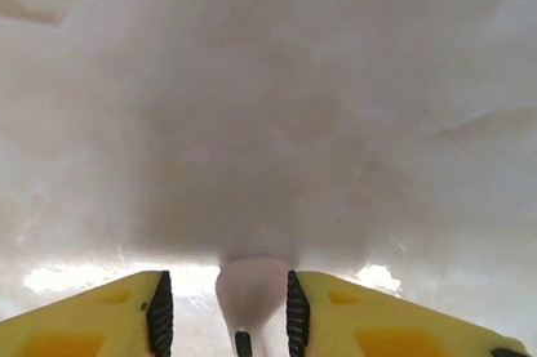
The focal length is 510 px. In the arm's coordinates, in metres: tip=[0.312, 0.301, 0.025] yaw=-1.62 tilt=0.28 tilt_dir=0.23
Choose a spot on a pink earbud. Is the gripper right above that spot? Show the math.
Pink earbud: pixel (248, 311)
Where the gripper would land: (236, 254)
Offset right in the image ≈ 0.003 m
Offset up in the image ≈ -0.010 m
Image right, in the arm's axes = (cos(yaw), sin(yaw)) = (cos(-1.62), sin(-1.62)) = (-0.049, -0.999)
Image up, in the arm's axes = (-sin(yaw), cos(yaw)) = (0.999, -0.049)
Move = offset right × image right + offset up × image up = 0.003 × (-0.049, -0.999) + (-0.010) × (0.999, -0.049) = (-0.010, -0.003) m
New position = tip + move = (0.312, 0.301) + (-0.010, -0.003) = (0.302, 0.298) m
Length of the move = √((-0.010)² + (-0.003)²) = 0.010 m
Lined up (within 0.02 m)? 0.010 < 0.02, so yes
